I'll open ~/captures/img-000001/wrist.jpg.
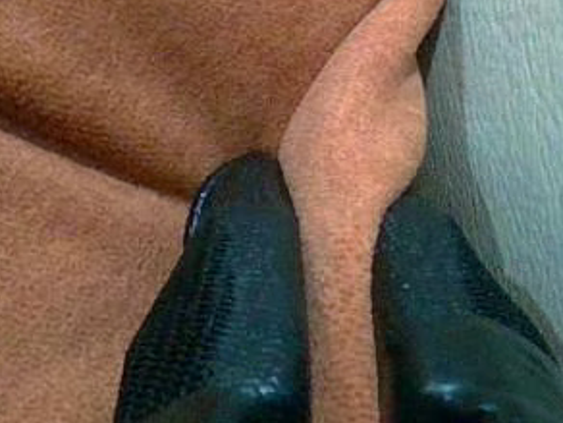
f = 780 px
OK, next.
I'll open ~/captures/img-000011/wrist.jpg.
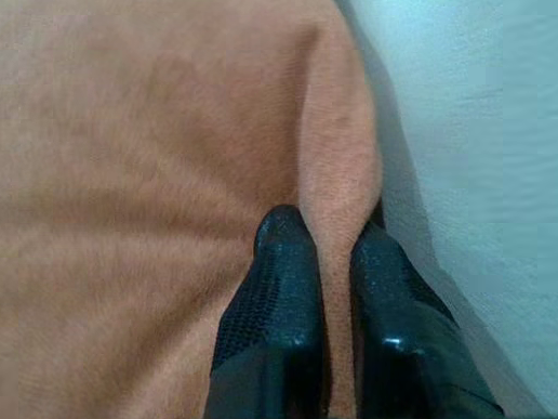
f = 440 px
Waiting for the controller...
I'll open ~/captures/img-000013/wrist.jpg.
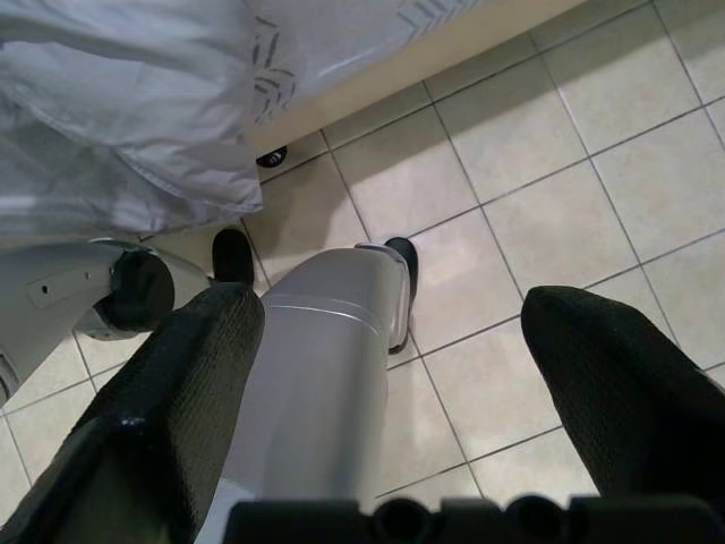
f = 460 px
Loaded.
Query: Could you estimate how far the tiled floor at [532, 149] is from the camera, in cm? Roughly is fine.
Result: 68cm
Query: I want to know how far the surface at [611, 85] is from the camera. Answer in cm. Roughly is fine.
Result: 68cm
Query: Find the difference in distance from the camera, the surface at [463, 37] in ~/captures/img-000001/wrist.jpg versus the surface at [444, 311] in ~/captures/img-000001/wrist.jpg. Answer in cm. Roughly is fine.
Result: 6cm
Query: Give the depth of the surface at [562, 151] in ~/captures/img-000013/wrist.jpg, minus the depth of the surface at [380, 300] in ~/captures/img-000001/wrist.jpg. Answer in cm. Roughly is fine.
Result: 61cm
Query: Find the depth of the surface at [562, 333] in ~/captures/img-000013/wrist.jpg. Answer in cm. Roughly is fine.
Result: 9cm
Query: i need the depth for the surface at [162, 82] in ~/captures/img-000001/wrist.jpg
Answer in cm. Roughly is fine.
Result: 9cm
